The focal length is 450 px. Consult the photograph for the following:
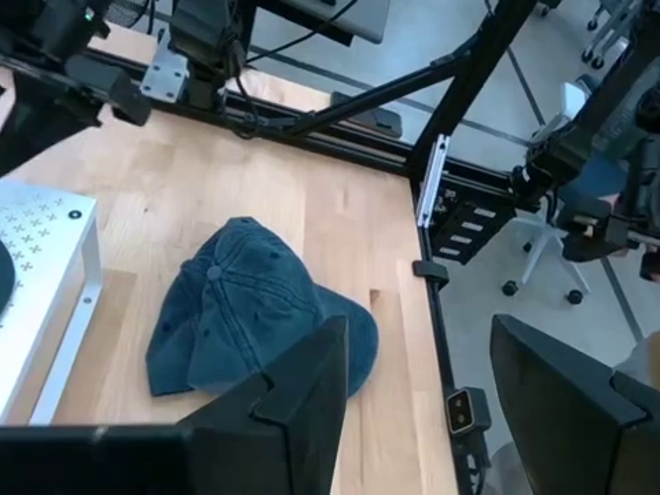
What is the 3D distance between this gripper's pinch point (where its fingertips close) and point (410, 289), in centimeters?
53.5

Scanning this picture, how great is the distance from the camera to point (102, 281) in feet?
1.64

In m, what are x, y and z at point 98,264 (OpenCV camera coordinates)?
(-0.230, 0.017, 0.469)

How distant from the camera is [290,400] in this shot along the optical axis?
0.215 feet

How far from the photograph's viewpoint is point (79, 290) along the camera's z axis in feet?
1.58

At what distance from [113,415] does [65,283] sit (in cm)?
14.6

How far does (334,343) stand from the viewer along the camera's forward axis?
0.09 m

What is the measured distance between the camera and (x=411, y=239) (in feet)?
2.29

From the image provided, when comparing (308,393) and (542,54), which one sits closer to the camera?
(308,393)

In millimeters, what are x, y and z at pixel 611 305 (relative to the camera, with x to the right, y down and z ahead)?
(1430, 298, 2118)

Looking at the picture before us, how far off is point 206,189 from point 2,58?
304mm

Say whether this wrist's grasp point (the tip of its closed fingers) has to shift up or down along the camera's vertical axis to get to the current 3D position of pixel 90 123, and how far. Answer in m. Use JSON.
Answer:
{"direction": "up", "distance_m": 0.114}

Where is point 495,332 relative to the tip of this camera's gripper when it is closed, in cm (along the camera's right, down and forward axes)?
(1.7, -0.1, -0.9)

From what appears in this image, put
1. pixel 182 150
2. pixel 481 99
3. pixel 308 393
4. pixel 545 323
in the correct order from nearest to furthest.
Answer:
pixel 308 393
pixel 182 150
pixel 545 323
pixel 481 99

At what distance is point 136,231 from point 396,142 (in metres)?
0.47

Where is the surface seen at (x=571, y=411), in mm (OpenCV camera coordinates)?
(38, 26, 66)

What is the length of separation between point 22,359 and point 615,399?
34.9cm

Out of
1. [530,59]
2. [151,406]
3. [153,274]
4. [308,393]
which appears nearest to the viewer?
[308,393]

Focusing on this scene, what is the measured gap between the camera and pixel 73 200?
38.9 centimetres

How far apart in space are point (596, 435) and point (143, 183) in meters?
0.61

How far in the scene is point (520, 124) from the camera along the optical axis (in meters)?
2.94

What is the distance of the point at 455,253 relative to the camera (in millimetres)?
931

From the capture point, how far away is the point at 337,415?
0.09 meters

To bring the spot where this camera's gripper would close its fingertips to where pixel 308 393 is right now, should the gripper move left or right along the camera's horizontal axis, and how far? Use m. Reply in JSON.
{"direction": "left", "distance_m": 0.025}

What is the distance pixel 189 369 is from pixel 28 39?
0.29 meters

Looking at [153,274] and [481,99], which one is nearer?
[153,274]

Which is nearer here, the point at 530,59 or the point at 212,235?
the point at 212,235
